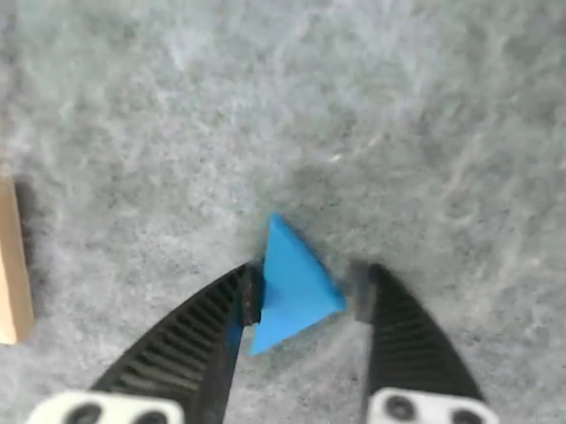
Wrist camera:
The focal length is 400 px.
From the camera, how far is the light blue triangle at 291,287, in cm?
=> 11.3
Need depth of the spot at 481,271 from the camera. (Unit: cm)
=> 11.5
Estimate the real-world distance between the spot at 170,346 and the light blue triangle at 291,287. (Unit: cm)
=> 3.7
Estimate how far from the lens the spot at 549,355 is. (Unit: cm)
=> 12.8
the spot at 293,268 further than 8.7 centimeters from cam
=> Yes
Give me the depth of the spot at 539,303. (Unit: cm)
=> 11.9
